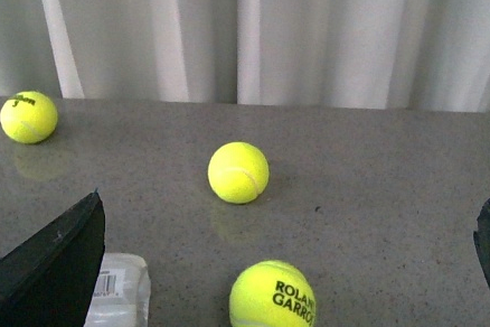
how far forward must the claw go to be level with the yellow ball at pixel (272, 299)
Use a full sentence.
The approach depth from the fingertips to the yellow ball at pixel (272, 299) is about 13.7 cm.
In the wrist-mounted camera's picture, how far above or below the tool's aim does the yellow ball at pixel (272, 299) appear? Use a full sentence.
The vertical component of the yellow ball at pixel (272, 299)'s offset from the gripper axis, in the wrist image, is 21.6 cm down.
